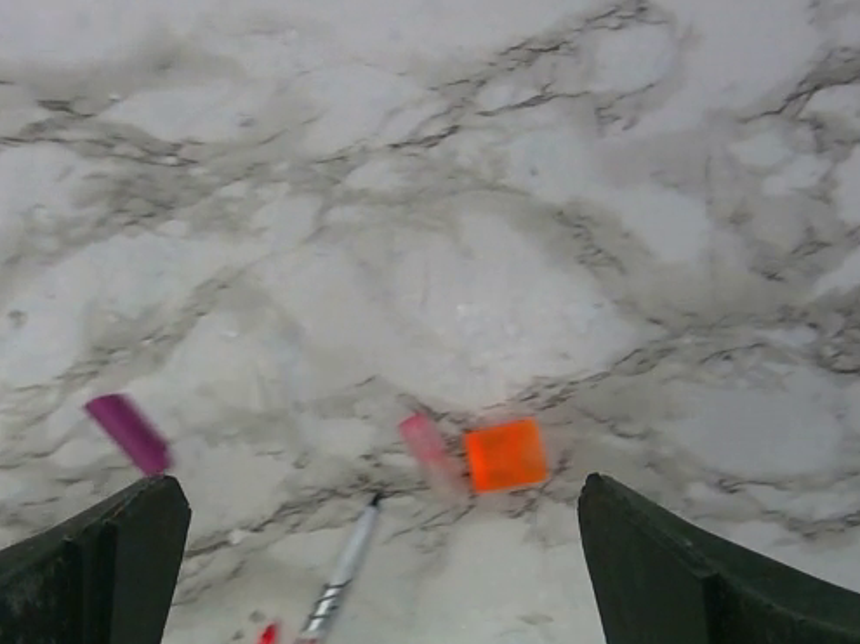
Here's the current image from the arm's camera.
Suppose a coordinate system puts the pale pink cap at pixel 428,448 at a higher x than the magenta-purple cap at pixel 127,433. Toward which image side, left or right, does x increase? right
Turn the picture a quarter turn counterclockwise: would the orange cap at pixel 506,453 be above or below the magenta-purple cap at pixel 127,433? above
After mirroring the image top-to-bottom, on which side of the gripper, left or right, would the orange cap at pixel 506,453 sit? right
